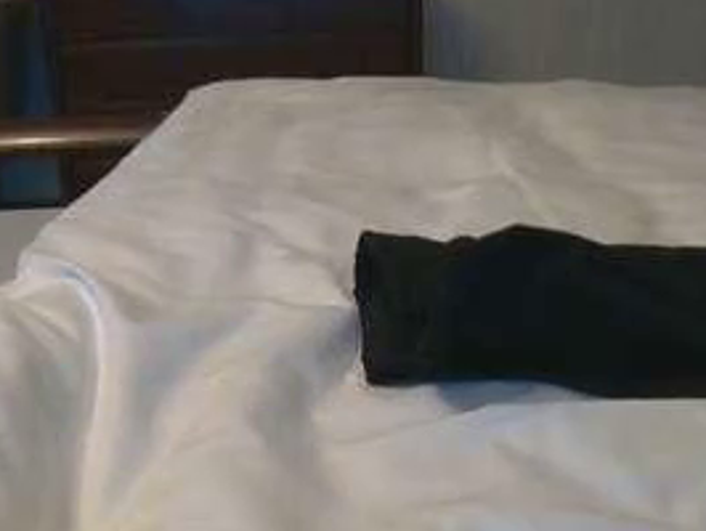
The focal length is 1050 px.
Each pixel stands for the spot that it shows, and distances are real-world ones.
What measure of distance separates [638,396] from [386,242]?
17.5 cm

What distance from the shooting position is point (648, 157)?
1.021 meters

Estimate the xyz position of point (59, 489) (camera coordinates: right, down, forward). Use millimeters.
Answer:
(-119, 91, 415)

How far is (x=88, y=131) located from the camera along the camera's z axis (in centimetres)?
185.5

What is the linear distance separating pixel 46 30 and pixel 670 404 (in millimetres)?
3039

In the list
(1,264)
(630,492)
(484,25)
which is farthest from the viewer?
(484,25)

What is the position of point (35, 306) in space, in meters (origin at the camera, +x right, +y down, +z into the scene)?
(-0.175, 0.023, 0.572)

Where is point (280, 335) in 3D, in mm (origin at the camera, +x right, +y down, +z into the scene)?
(-37, 36, 527)

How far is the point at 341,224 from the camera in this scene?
2.505 ft

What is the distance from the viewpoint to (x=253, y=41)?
322.4cm

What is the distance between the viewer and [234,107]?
60.14 inches

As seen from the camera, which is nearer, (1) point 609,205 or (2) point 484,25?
(1) point 609,205

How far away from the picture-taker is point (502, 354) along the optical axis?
467 millimetres

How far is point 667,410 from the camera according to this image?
0.428m

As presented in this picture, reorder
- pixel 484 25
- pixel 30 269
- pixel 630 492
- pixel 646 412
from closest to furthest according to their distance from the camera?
pixel 630 492 → pixel 646 412 → pixel 30 269 → pixel 484 25

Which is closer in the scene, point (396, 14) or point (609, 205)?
point (609, 205)

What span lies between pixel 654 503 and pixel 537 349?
11.8 cm

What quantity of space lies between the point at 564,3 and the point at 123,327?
3.409 m

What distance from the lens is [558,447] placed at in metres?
0.401

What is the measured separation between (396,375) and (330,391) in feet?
0.101

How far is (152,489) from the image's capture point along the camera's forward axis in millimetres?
401

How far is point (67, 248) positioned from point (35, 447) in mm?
321

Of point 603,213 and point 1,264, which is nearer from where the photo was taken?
point 603,213
